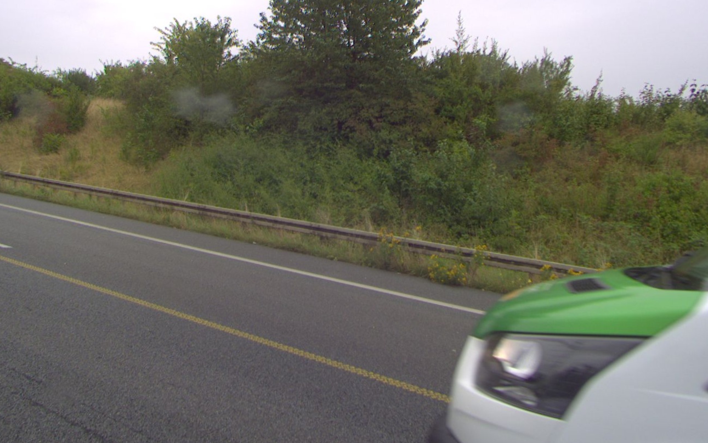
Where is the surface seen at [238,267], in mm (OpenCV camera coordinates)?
(-2156, 827, 10003)

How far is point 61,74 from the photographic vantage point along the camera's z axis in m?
37.4

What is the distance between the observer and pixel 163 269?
8531 millimetres

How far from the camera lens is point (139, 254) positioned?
965 cm

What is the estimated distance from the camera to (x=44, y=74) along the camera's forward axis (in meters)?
36.1

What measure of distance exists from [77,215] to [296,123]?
9986 millimetres

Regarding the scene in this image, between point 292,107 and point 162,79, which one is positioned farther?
point 162,79

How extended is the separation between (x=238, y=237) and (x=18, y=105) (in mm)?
28526

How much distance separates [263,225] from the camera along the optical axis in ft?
49.9

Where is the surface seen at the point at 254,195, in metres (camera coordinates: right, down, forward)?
(-3.22, -0.80, 17.33)

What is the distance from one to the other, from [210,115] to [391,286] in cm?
1899

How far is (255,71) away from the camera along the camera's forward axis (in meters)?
23.1

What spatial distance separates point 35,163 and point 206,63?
10.0m

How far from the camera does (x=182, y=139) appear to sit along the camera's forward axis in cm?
2650

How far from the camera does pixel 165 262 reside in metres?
9.17

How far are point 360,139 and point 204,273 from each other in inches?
491

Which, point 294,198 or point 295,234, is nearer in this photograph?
point 295,234

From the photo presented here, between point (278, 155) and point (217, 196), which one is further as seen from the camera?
point (278, 155)

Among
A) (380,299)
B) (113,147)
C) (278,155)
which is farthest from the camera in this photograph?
(113,147)

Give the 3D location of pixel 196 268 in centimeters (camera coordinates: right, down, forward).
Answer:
(-270, 77, 912)

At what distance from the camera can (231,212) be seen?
15.6 metres

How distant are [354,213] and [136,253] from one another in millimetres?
9398

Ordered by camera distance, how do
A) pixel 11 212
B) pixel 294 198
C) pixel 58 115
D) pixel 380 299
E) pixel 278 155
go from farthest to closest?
pixel 58 115 → pixel 278 155 → pixel 294 198 → pixel 11 212 → pixel 380 299
